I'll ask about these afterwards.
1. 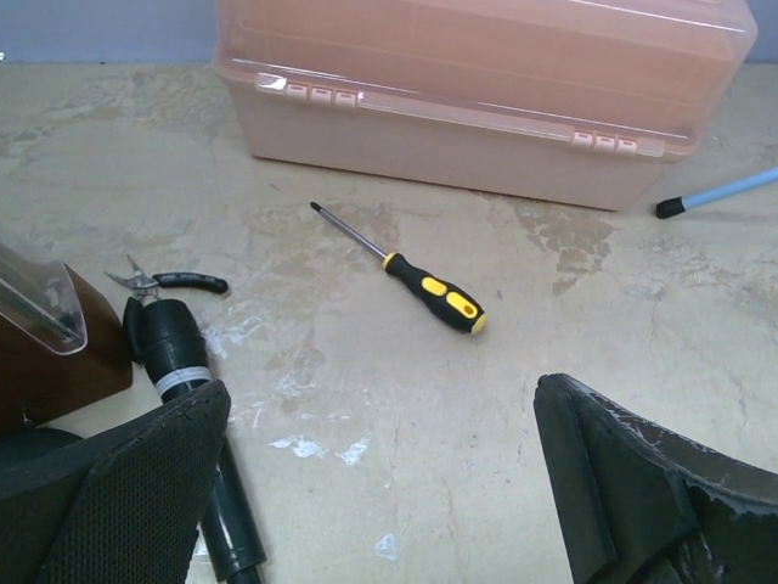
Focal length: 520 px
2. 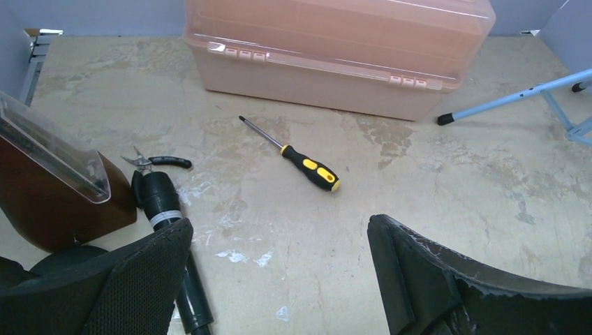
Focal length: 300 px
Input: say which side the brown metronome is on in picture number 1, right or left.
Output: Left.
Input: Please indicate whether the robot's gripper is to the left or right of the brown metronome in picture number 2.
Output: Right.
